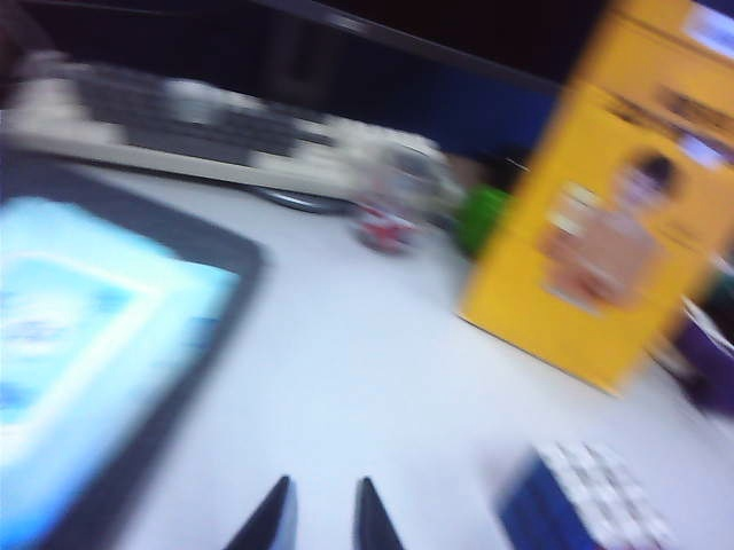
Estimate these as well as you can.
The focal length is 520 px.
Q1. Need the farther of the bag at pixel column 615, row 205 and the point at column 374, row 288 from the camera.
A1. The point at column 374, row 288 is deeper.

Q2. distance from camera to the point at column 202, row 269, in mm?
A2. Somewhere near 371 mm.

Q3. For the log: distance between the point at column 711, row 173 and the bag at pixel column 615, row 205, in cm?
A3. Roughly 6.5 cm.

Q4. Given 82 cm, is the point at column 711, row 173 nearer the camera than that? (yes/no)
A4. Yes.

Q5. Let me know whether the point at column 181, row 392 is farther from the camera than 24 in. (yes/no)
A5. No.

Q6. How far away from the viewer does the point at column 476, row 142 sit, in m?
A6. 0.784 m, roughly.

